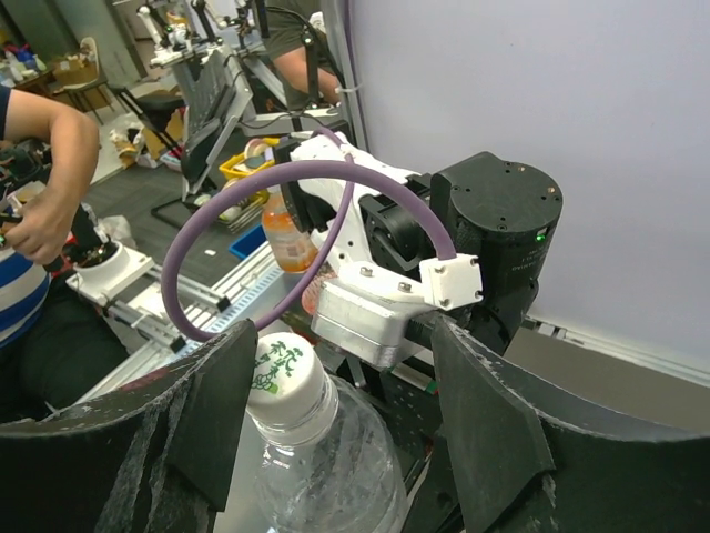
which way should the gripper go, right or left, to line up with the white cap @ (290,380)?
=> left
Is the straight-line distance from the robot's fingertips to the bottle @ (328,478) at most 3 cm? (yes/no)
=> No.
On the screen, which way vertically is the white cap @ (290,380) from the bottle @ (328,478)? Up or down?
=> up
